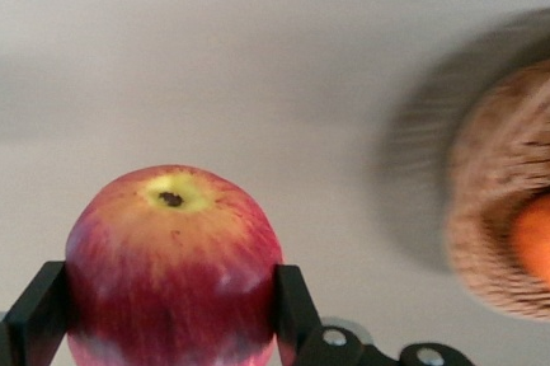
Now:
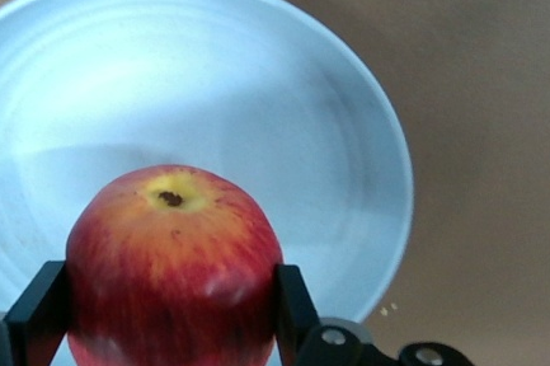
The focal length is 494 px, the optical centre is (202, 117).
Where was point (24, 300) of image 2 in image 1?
on the gripper
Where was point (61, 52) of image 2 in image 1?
out of view
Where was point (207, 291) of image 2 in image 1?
moved
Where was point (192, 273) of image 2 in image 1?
moved
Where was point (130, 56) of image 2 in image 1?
out of view
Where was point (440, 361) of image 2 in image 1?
on the gripper
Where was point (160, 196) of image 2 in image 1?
moved
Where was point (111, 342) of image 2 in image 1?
moved
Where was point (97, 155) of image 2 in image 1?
out of view
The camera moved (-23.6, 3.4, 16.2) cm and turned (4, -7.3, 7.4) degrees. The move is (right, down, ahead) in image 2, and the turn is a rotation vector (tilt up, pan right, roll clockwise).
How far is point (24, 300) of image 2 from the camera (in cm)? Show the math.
In image 1: it moves with the camera, so can't triangulate
Depth ≈ 12.9 cm
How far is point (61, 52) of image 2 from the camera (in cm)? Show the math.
In image 1: out of view, so can't triangulate
Depth ≈ 19.1 cm
